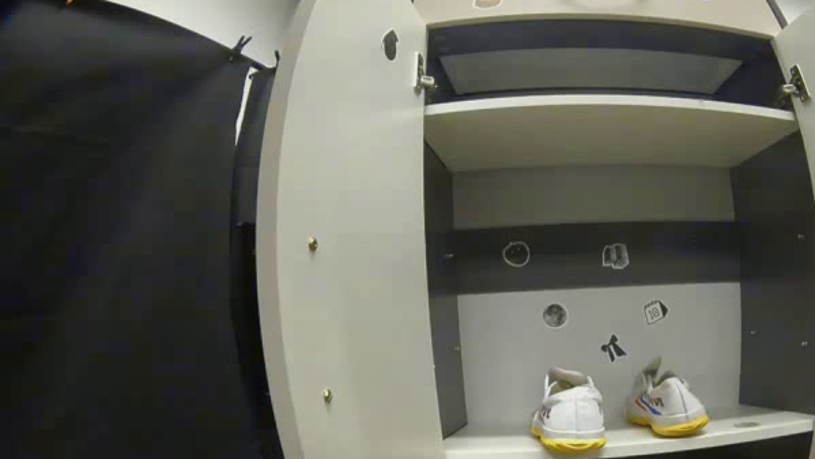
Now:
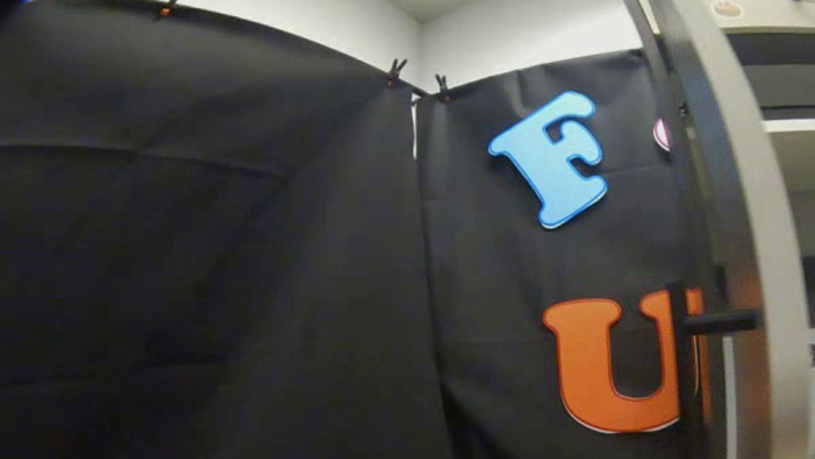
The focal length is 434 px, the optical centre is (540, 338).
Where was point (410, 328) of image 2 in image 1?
[212, 287]
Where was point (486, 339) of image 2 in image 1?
hidden
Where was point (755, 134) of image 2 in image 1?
[405, 110]
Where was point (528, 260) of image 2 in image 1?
hidden
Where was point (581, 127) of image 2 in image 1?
hidden
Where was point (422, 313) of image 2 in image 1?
[224, 274]
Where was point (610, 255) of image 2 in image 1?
hidden
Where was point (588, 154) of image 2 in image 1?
hidden
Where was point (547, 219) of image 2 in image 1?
hidden
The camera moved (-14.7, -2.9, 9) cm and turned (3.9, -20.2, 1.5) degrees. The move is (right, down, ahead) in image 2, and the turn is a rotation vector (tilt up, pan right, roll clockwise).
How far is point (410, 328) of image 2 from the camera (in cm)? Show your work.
Same point in image 1: (212, 287)
Lens distortion: too large to triangulate
Depth ≈ 87.0 cm
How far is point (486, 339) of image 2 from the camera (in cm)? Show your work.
Same point in image 1: hidden, so can't triangulate
Depth ≈ 91.8 cm
